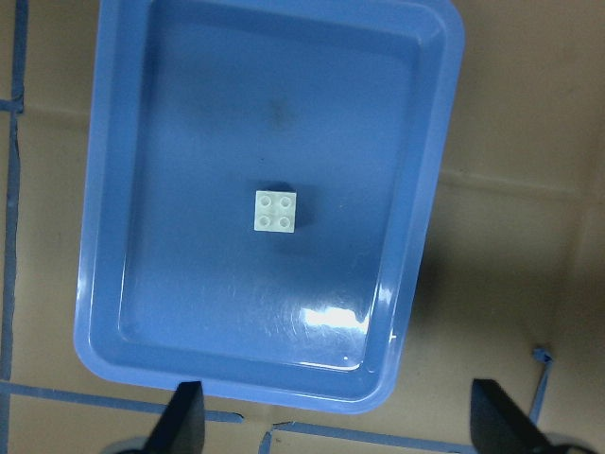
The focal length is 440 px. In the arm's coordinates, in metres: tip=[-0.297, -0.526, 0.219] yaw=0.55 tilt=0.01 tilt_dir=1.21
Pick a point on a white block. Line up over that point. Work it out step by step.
White block: pixel (276, 207)
Where the gripper would land: (319, 269)
Error right in the image: about -0.033 m
Error up in the image: about 0.055 m
Image right, in the arm's axes = (cos(yaw), sin(yaw)) = (cos(0.55), sin(0.55)) = (0.853, 0.523)
Image up, in the arm's axes = (-sin(yaw), cos(yaw)) = (-0.523, 0.853)
Move = error right * image right + error up * image up = -0.033 * (0.853, 0.523) + 0.055 * (-0.523, 0.853) = (-0.057, 0.030) m
New position = tip + move = (-0.297, -0.526) + (-0.057, 0.030) = (-0.354, -0.496) m
Distance to move = sqrt((-0.057)^2 + 0.030^2) = 0.064 m
Already lined up (within 0.02 m)? 0.064 >= 0.02, so no
